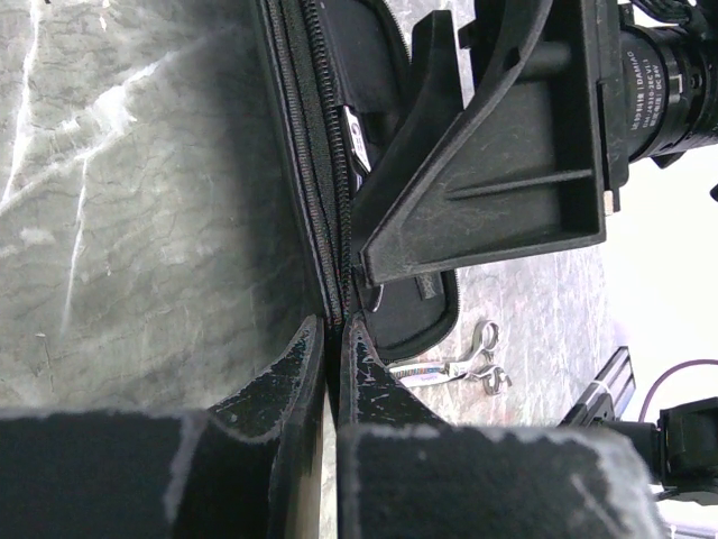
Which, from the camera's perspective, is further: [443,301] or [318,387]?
[443,301]

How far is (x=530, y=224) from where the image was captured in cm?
16.7

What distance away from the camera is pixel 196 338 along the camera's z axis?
0.613 feet

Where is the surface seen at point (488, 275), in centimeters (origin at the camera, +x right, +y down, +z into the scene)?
(10.8, 0.5, 40.3)

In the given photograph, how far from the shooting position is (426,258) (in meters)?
0.16

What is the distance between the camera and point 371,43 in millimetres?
290

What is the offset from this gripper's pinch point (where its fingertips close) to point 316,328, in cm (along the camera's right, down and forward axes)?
(-0.5, -0.3, -2.1)

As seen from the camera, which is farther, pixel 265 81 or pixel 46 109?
pixel 265 81

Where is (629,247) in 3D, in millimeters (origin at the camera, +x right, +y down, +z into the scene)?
(416, -34, 740)

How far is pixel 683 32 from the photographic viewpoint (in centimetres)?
20.1

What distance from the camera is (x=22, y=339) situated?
0.467 feet

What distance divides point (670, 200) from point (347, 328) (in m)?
0.74

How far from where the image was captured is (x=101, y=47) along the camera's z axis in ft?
0.57

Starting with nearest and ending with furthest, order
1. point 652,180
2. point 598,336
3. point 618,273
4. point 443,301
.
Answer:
point 443,301 → point 598,336 → point 652,180 → point 618,273

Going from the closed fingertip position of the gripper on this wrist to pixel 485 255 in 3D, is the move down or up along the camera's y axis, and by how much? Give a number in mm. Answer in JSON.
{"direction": "up", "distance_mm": 23}

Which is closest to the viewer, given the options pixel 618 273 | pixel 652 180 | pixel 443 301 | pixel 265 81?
pixel 265 81

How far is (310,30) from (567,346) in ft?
1.47

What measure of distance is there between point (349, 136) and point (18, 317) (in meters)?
0.17

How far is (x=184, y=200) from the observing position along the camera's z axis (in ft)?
0.63

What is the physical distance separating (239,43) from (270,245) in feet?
0.32

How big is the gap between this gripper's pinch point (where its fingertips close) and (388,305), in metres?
0.13

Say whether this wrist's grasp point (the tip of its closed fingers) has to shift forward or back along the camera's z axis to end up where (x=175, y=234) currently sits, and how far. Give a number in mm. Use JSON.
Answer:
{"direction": "forward", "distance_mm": 38}

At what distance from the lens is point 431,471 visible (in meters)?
0.03

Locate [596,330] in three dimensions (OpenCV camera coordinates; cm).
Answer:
(31.6, 8.2, 64.2)

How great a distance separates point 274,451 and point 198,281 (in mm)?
159

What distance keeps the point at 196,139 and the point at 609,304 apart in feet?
2.28

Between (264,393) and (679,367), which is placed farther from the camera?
(679,367)
